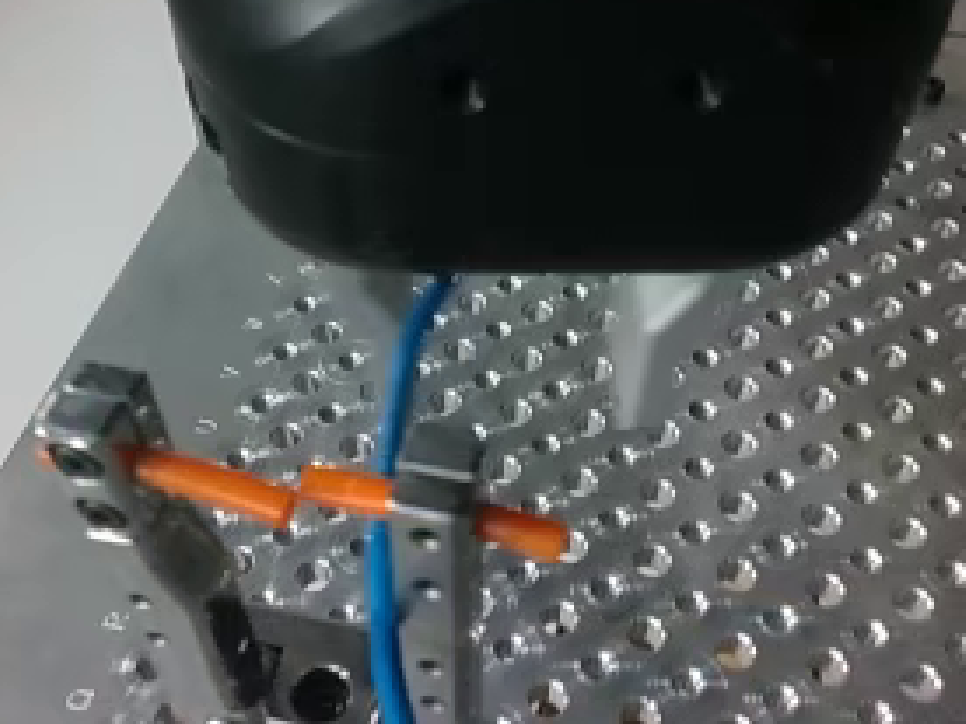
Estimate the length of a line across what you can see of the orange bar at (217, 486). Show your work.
Actual size ≈ 1.3 cm
Opposite edges: (133, 461), (290, 509)
Size in pixels = sqrt((290 - 133)^2 + (509 - 461)^2) = 164 px
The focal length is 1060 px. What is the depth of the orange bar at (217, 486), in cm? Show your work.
Distance = focal length * actual size / size in pixels = 1060 * 1.3 / 164 = 8.4 cm
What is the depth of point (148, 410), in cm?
8.5
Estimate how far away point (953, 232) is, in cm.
33.8
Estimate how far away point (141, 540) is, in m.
0.089
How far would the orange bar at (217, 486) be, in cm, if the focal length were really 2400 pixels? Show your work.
Distance = focal length * actual size / size in pixels = 2400 * 1.3 / 164 = 19.0 cm
